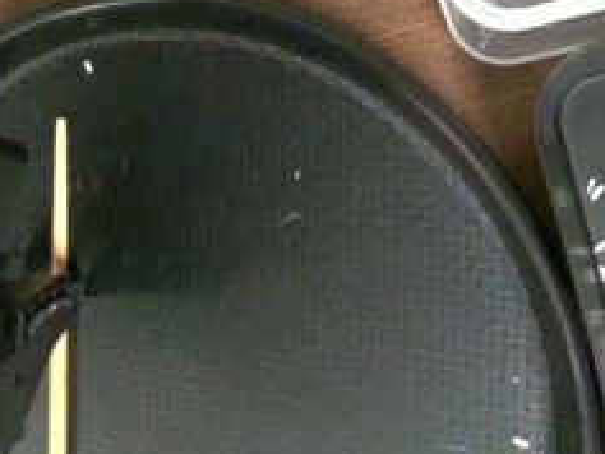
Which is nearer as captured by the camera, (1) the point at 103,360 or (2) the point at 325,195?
(2) the point at 325,195

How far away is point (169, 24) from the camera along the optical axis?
34.9cm

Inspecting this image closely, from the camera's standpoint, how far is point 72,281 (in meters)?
0.358

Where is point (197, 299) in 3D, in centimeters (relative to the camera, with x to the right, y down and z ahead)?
(-4.6, 3.1, 36.4)

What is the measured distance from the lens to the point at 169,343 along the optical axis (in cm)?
37.0

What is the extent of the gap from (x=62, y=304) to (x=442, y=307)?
156 mm

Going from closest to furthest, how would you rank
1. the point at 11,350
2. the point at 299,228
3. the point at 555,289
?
the point at 11,350 → the point at 555,289 → the point at 299,228

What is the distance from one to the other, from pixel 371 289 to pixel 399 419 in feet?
0.175

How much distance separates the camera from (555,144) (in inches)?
12.42

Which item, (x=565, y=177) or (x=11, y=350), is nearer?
(x=11, y=350)

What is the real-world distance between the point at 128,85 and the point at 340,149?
0.100 metres

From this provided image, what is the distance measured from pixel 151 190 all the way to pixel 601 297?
0.186 m

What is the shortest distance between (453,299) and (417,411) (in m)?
0.048

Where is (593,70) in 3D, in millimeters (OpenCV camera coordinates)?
(106, -58, 309)

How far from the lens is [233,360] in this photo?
0.363m

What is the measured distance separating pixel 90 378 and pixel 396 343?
144mm

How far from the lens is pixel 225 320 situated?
0.361m

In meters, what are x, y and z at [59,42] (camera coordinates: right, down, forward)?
(-0.111, -0.084, 0.364)

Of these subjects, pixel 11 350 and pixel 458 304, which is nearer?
pixel 11 350

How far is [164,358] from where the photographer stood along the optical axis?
1.219 ft

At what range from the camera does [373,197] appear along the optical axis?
0.337 meters

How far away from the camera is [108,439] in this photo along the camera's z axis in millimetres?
385

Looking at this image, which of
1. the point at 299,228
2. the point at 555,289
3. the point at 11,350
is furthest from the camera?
the point at 299,228
